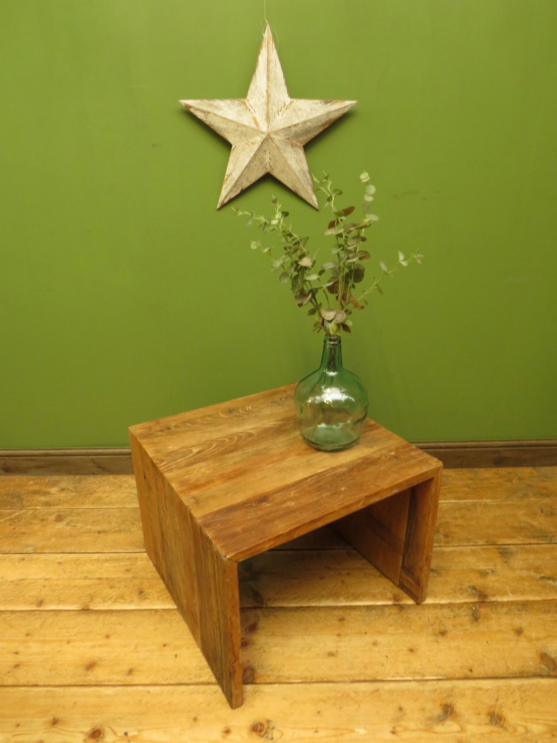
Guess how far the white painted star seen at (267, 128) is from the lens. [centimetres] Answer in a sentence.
Seen from the camera, the white painted star seen at (267, 128) lies at a depth of 183.6 cm.
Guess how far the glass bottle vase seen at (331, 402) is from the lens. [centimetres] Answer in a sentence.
Seen from the camera, the glass bottle vase seen at (331, 402) lies at a depth of 157.4 cm.
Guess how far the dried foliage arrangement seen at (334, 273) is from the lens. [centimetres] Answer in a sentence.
Seen from the camera, the dried foliage arrangement seen at (334, 273) lies at a depth of 149.1 cm.
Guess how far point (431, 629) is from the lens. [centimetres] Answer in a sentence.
Seen from the camera, point (431, 629) lies at a depth of 158.6 cm.
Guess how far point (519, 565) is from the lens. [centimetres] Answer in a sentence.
Seen from the camera, point (519, 565) lies at a depth of 178.7 cm.
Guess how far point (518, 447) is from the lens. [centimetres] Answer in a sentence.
Seen from the camera, point (518, 447) lies at a depth of 225.5 cm.
